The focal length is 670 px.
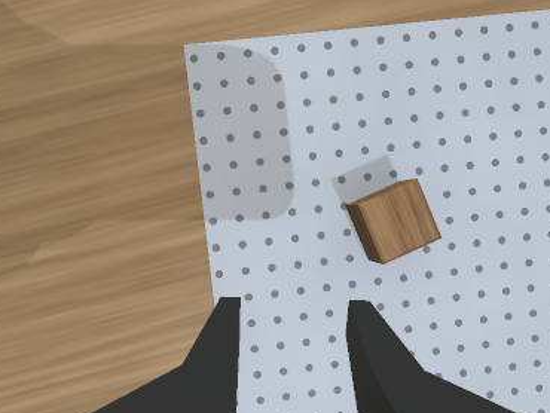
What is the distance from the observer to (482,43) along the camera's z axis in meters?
0.277

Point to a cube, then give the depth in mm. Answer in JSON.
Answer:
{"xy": [393, 222], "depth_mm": 248}

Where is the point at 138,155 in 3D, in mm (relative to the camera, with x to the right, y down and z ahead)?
(-54, -20, 262)

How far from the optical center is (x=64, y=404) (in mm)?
258

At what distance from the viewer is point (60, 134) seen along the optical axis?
0.259m

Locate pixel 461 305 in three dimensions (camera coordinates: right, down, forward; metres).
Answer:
(0.077, 0.041, 0.276)

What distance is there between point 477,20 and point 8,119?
19.0cm

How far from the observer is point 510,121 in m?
0.278

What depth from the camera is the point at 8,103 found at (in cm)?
25.7

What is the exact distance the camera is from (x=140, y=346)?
0.859 ft

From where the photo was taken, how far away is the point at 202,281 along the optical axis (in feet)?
0.869

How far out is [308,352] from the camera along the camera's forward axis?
0.881 ft
